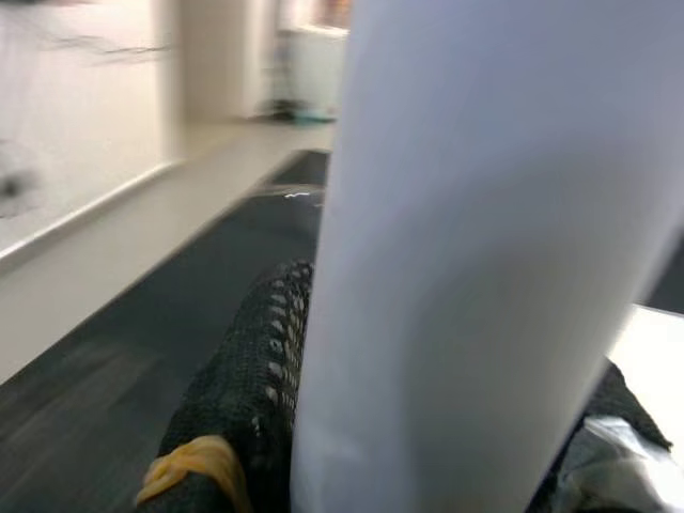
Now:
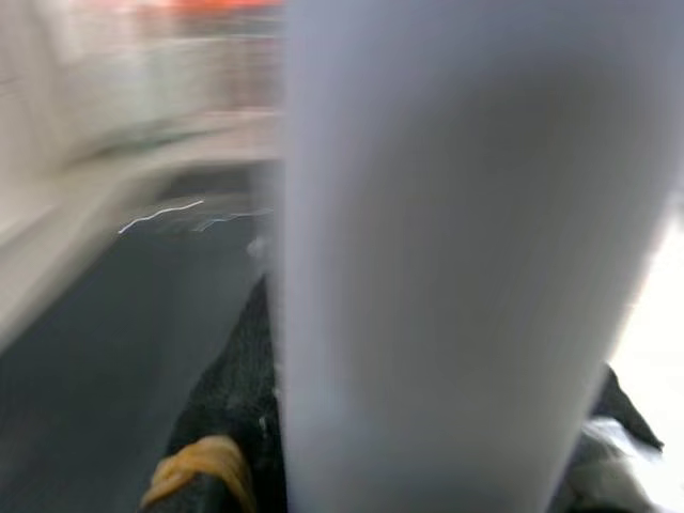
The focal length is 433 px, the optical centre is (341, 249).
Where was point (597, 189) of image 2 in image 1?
out of view
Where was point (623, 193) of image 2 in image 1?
out of view
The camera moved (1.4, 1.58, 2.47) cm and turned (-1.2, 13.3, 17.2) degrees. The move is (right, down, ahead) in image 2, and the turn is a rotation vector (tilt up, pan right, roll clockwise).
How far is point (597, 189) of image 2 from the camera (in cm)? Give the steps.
In image 1: out of view, so can't triangulate
Depth by eye ≈ 5.0 cm
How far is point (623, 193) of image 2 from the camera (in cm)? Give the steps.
In image 1: out of view, so can't triangulate
Depth by eye ≈ 5.0 cm
